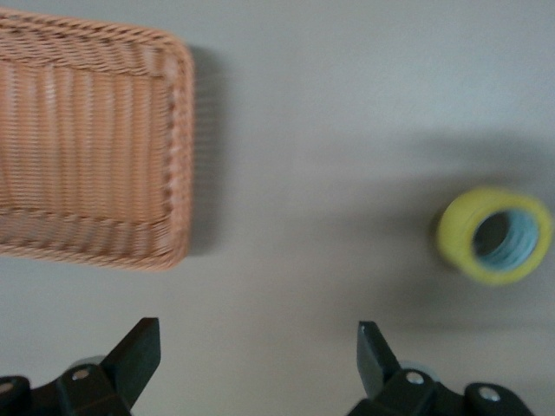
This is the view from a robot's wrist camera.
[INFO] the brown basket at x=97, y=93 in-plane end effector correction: Left: 0.20 m / up: 0.18 m
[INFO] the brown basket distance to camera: 0.38 m
